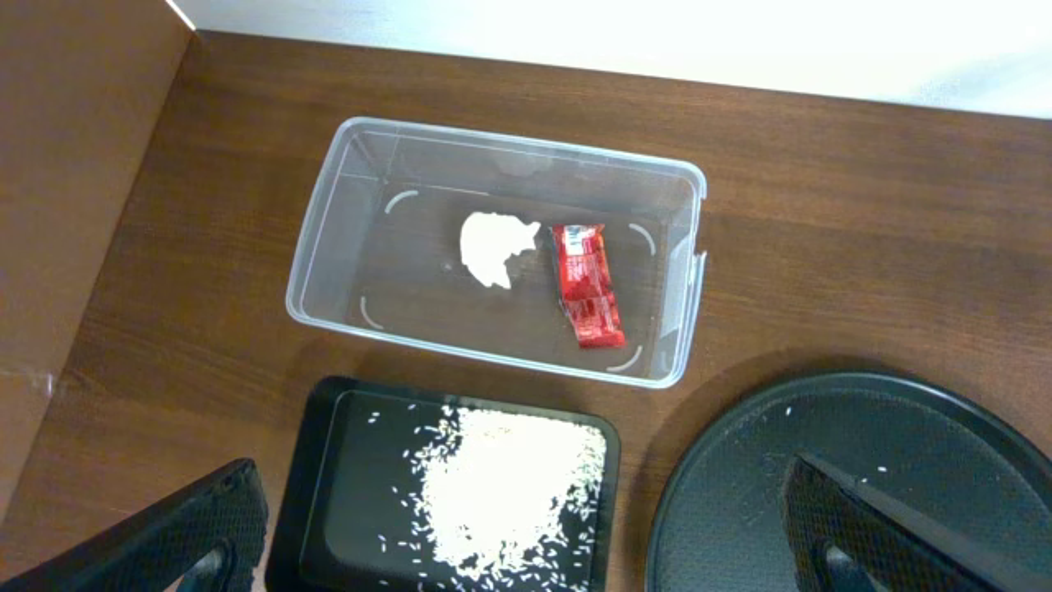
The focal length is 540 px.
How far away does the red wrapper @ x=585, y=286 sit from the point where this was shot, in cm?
50.0 cm.
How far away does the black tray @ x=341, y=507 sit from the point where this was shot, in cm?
47.0 cm.
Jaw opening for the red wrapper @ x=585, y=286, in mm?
48 mm or so.
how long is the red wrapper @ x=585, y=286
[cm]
Around 11.7 cm long.
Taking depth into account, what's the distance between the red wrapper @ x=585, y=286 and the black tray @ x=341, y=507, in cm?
The distance is about 29.5 cm.
